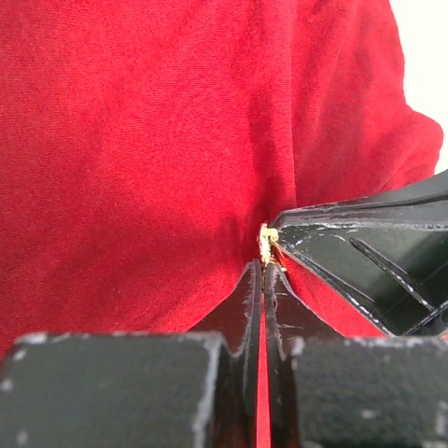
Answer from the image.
the red cloth located at (140, 131) lateral offset from jaws: Left: 0.041 m
remaining TCP advance to the red cloth located at (140, 131): 0.023 m
